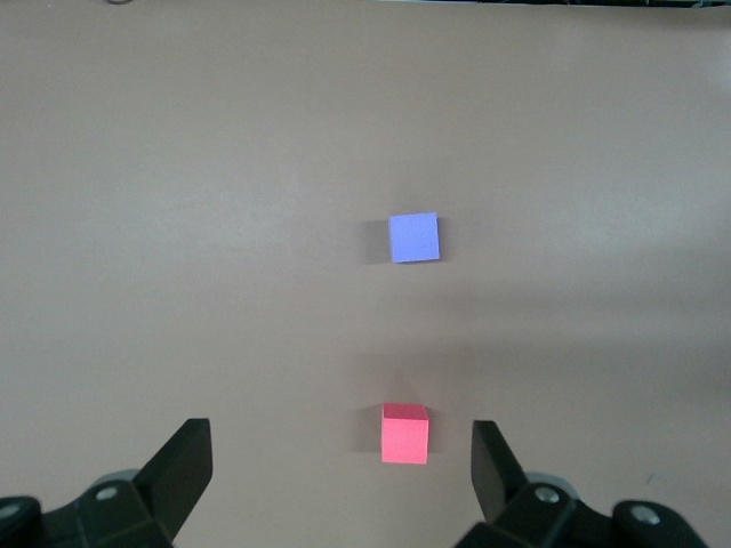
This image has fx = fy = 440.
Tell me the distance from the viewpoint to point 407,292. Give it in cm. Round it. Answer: It's about 64 cm away.
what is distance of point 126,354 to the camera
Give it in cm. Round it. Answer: 65 cm from the camera.
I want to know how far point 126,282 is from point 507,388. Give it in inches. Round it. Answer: About 23 in, straight-line.
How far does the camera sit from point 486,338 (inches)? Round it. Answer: Point 486,338 sits about 25 in away.
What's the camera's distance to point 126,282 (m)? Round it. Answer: I'd say 0.64 m.
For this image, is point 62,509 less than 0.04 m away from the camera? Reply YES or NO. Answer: NO.
